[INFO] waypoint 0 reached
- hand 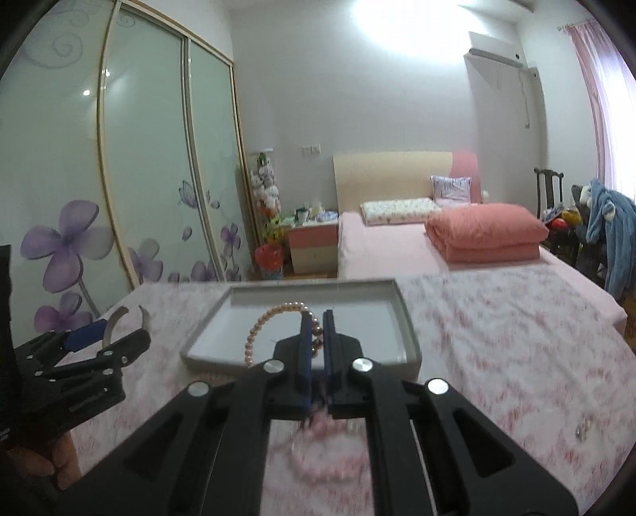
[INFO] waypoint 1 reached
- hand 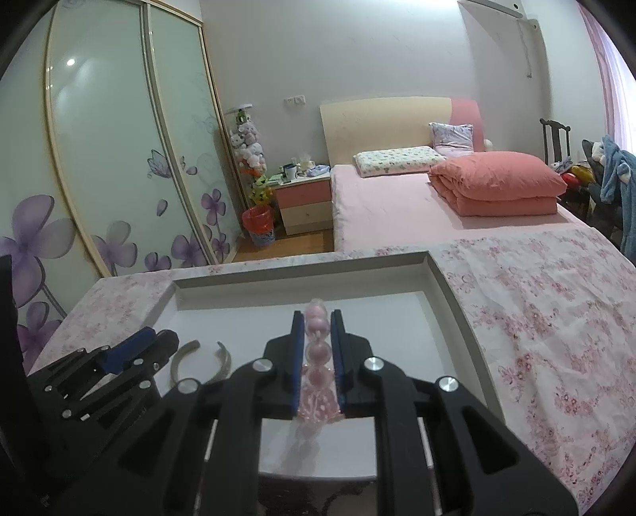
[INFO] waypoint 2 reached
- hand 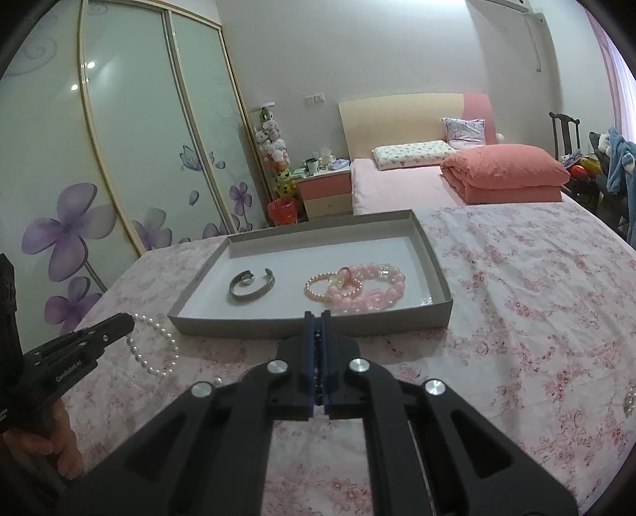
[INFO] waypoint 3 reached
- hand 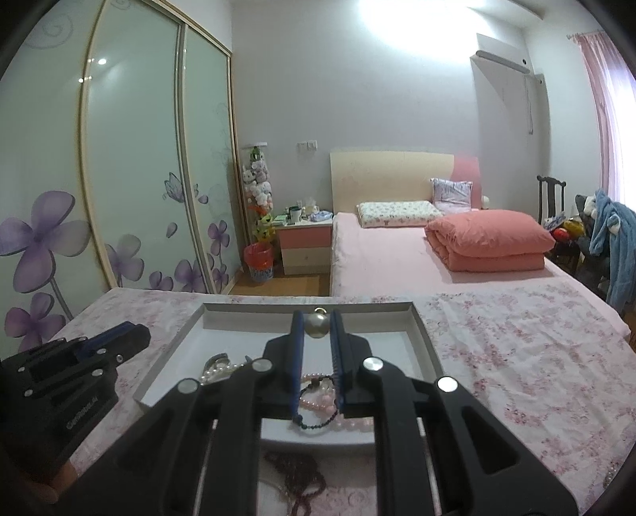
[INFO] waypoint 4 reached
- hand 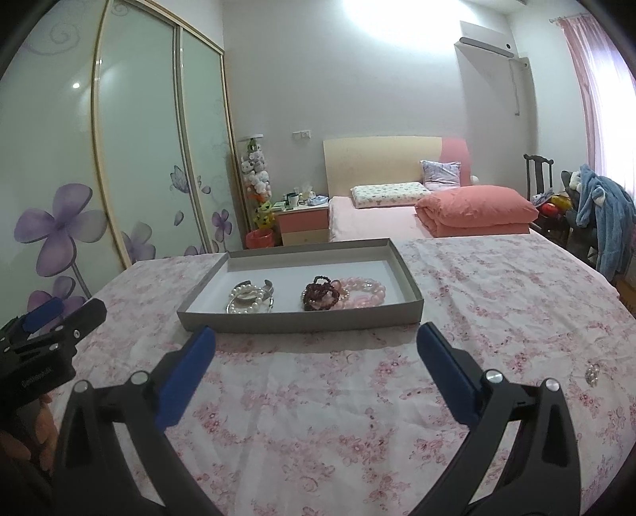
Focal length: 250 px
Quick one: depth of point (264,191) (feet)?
7.2 ft
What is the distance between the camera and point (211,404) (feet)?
0.7 ft
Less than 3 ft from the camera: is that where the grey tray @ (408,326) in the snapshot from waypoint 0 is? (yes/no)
Yes
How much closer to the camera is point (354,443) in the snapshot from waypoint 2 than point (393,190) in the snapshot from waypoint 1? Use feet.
4.0 ft
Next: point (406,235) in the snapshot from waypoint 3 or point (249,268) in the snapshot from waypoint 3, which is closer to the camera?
Point (406,235) in the snapshot from waypoint 3
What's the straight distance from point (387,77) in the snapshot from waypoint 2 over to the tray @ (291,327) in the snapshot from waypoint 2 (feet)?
7.6 ft
